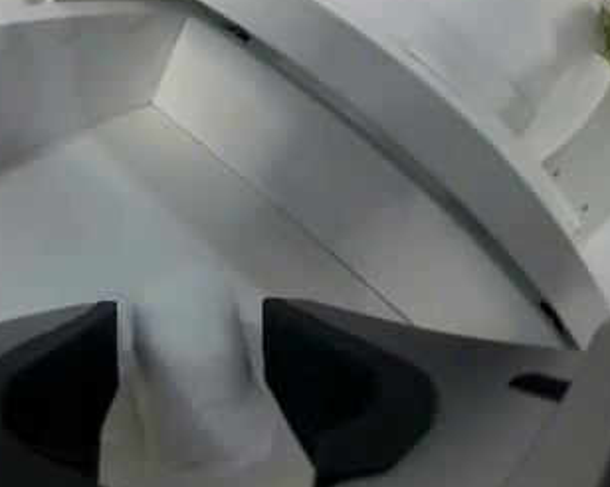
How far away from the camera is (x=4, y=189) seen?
92 mm

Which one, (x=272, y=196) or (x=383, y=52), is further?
(x=272, y=196)

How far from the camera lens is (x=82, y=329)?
0.217 feet

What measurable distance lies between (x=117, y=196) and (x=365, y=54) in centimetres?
13.6

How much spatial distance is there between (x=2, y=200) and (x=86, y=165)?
51mm

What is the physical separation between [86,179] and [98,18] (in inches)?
3.35

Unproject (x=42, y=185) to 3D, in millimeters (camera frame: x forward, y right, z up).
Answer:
(107, -126, 22)

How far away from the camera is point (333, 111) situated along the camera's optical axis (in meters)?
0.17

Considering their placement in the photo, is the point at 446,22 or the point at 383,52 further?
the point at 446,22

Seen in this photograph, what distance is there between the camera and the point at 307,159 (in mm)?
186

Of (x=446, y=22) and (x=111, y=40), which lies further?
(x=446, y=22)

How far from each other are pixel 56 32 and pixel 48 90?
0.100 feet

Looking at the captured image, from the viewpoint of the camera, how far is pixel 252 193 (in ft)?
0.67

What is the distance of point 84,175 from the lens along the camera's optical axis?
126 mm

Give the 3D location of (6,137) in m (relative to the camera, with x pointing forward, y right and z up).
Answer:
(0.085, -0.133, 0.041)

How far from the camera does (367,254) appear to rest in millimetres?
214

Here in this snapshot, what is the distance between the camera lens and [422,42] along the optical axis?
0.51m

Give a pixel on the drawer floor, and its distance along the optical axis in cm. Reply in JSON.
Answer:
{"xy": [16, 228], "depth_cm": 9.2}
